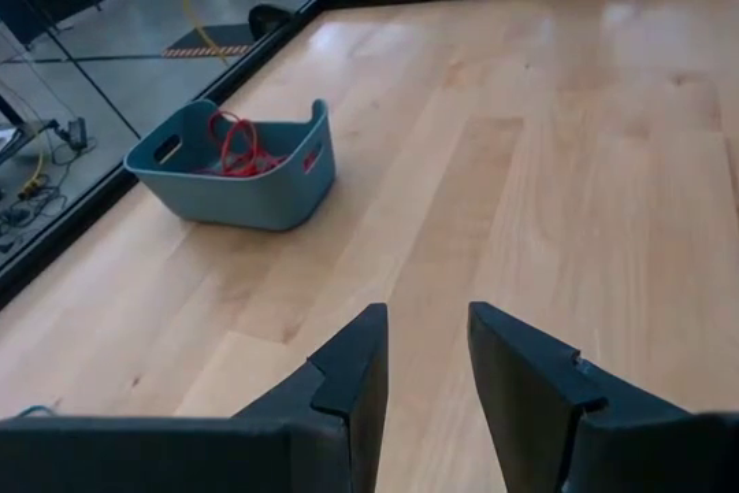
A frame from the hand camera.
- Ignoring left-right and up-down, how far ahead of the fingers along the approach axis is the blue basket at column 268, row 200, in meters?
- 0.204 meters
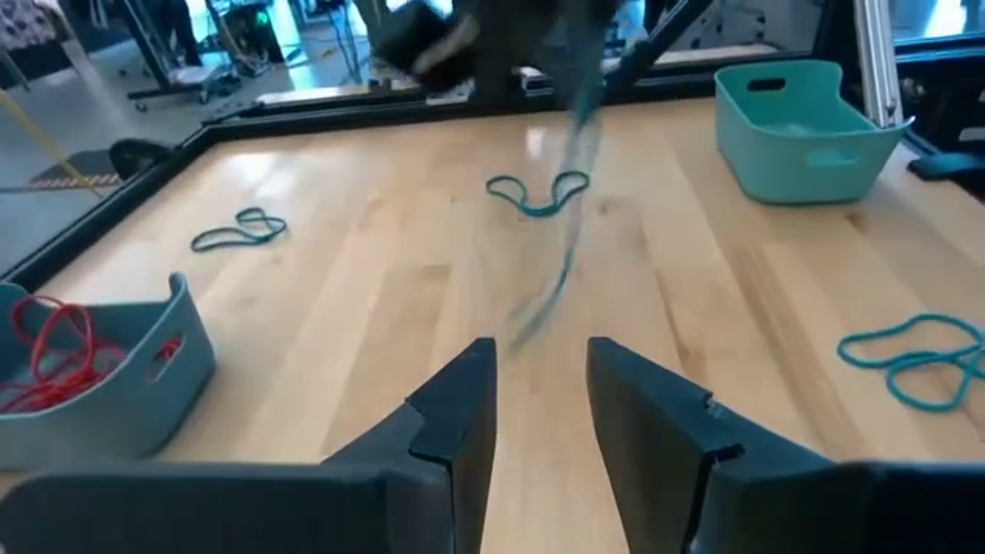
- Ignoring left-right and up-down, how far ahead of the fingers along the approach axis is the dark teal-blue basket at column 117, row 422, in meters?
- 0.102 meters
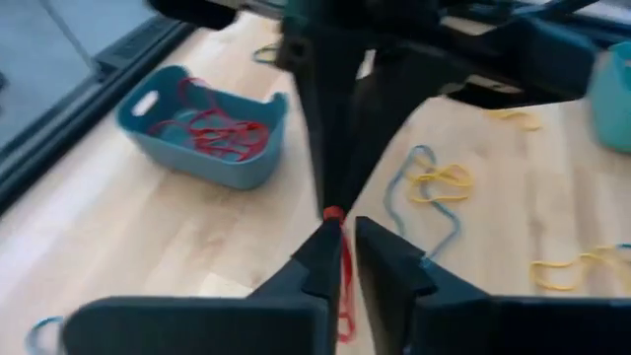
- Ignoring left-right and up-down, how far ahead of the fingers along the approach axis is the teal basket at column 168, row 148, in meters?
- 0.182 meters
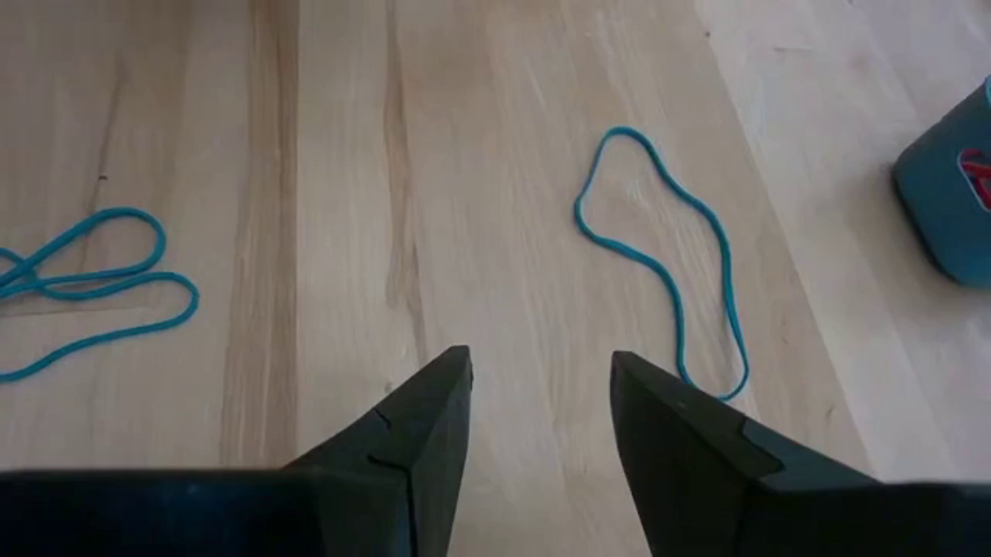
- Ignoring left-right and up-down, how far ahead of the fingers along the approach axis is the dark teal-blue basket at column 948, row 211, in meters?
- 0.159 meters
